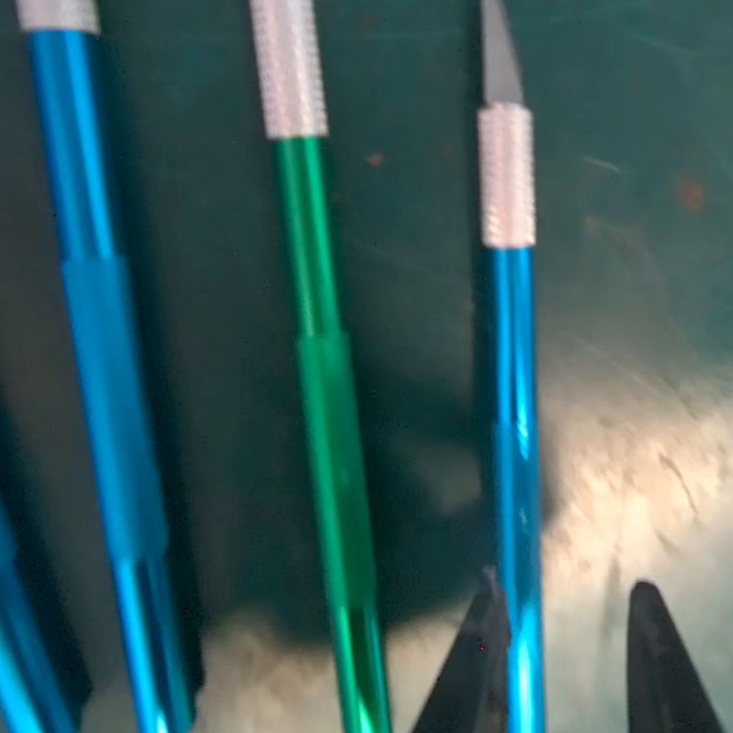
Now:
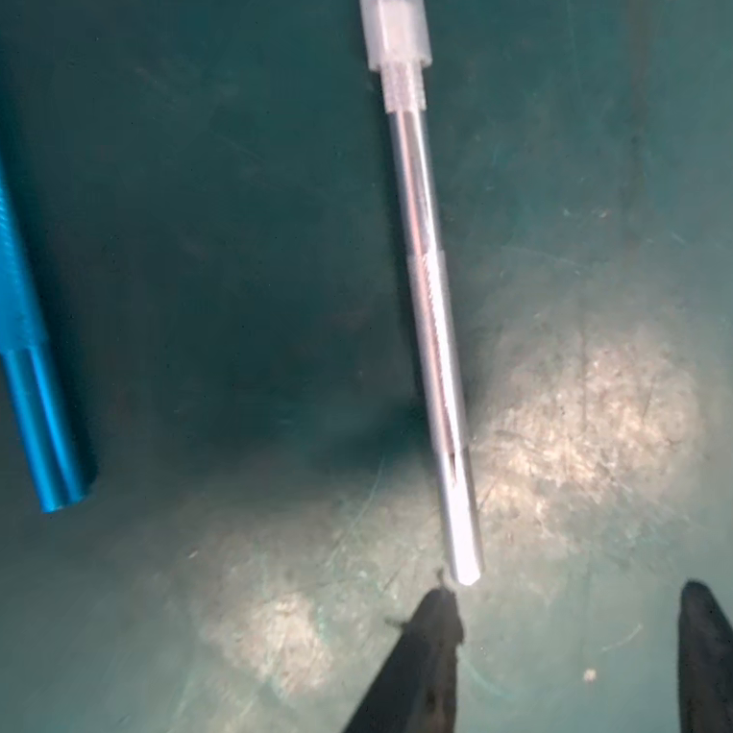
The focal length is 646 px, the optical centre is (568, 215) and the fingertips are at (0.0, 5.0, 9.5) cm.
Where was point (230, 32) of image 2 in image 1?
out of view
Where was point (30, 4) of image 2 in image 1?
[581, 305]
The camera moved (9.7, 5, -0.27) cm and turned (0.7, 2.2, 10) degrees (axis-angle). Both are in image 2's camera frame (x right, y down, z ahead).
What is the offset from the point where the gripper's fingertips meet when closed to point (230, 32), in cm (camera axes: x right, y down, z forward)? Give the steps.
In image 1: out of view, so can't triangulate
Depth ≈ 12.4 cm
Right of the camera ≈ -6.5 cm
Down from the camera ≈ -3.3 cm
Offset = (right, down, depth) − fingertips = (-6.5, -3.3, 12.4) − (0.0, 5.0, 9.5) = (-6.5, -8.3, 2.9) cm
Between the fingers? no
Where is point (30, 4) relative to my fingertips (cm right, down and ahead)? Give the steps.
In image 1: (581, 305)
Lens distortion: small
Without the rotation = (581, 305) rotated by (-0.7, -2.2, -10) degrees = (572, 312)
Parallax in x = 572 − 30 = 542 px
Pixels from centre = 572 − 568 = 4 px
Depth = (focal length × move right − pixels from centre × move ahead) ÷ parallax = (646 × 9.7 − 4 × (-0.27)) ÷ 542 = (6266.2 − (-1.08)) ÷ 542 = 6267.28 ÷ 542 = 11.6 cm
Right of the camera ≈ -9.7 cm
Down from the camera ≈ -3.6 cm
Offset = (right, down, depth) − fingertips = (-9.7, -3.6, 11.6) − (0.0, 5.0, 9.5) = (-9.7, -8.6, 2.1) cm
Between the fingers? no
